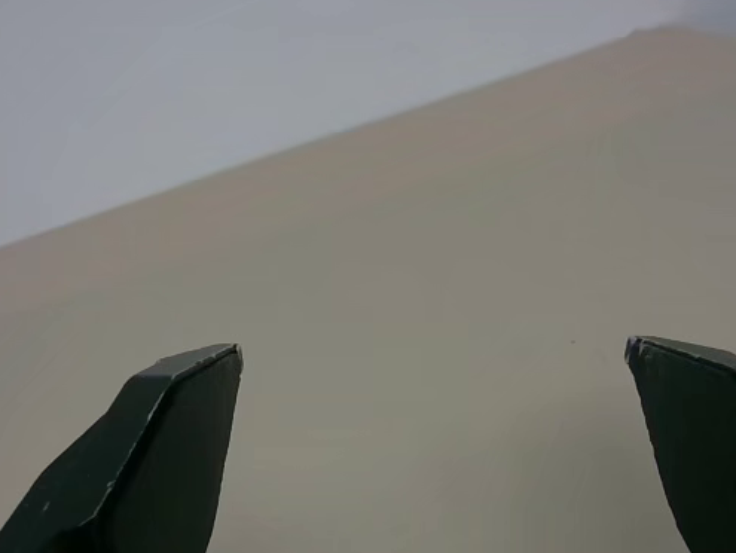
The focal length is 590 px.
[request] which is nearer, the spot at pixel <553, 52> or the spot at pixel <103, 509>
[reply] The spot at pixel <103, 509>.
[request] Does the gap between the lens and the spot at pixel <375, 67> exceed 35 cm? True or false?
[reply] True.
[request] How far from the camera would you say the spot at pixel <714, 440> is?
[reply] About 8 cm.
[request] Estimate the depth separation of the spot at pixel <327, 271> relative to the spot at pixel <173, 367>.
[reply] About 34 cm.
[request] Estimate the camera's range to the spot at pixel <167, 471>.
[reply] About 7 cm.
